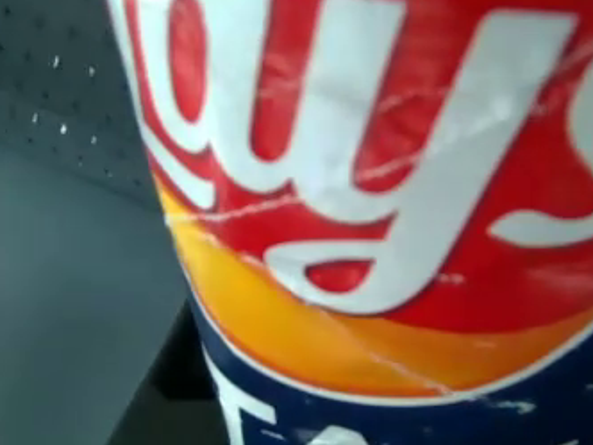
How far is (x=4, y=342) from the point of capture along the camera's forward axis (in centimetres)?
33.0

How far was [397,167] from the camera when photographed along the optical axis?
4.2cm

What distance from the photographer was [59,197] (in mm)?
407

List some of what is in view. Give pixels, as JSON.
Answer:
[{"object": "chip can", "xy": [474, 224]}]

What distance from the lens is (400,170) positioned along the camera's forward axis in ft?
0.138

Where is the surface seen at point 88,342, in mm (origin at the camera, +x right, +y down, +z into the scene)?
(-109, 63, 320)

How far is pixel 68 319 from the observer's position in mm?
333

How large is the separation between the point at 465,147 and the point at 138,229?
1.148ft

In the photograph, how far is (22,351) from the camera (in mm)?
324

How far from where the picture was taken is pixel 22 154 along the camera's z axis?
1.423 feet

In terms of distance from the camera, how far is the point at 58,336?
1.070 feet

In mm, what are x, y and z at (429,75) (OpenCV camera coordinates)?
(9, -10, 38)
